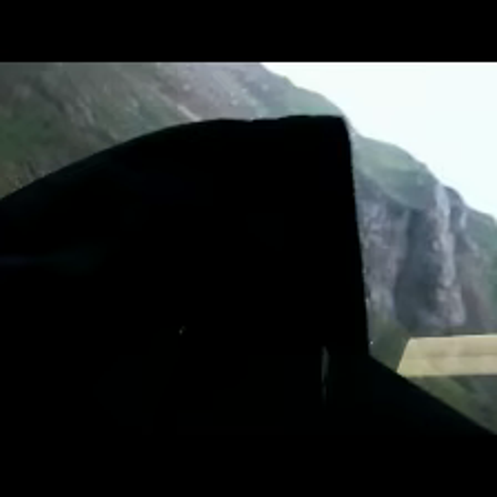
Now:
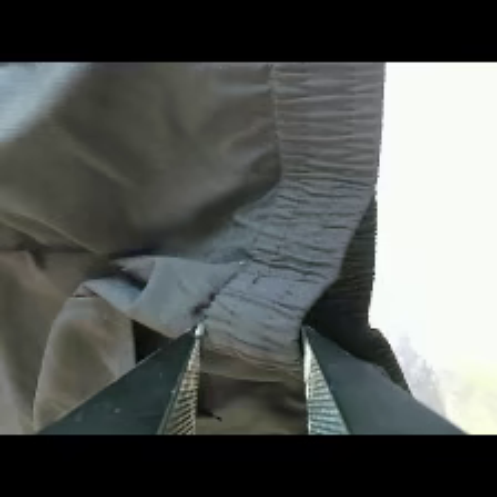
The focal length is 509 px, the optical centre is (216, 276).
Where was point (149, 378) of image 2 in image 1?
on the gripper
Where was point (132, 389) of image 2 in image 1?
on the gripper
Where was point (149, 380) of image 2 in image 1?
on the gripper
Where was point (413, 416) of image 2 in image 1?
on the gripper
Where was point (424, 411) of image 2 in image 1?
on the gripper
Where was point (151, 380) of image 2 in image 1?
on the gripper
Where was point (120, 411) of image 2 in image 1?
on the gripper
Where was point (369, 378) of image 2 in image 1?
on the gripper
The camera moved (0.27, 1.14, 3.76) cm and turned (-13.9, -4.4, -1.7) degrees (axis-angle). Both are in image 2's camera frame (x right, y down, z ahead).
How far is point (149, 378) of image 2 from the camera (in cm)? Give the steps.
Match in image 1: it moves with the camera, so can't triangulate
Depth: about 13.0 cm
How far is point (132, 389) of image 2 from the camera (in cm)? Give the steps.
Match in image 1: it moves with the camera, so can't triangulate
Depth: about 12.3 cm
